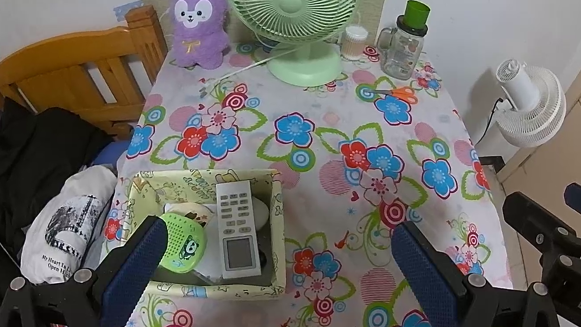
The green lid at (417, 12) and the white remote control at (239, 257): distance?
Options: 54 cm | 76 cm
54 cm
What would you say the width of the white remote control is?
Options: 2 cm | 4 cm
4 cm
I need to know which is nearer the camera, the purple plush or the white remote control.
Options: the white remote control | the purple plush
the white remote control
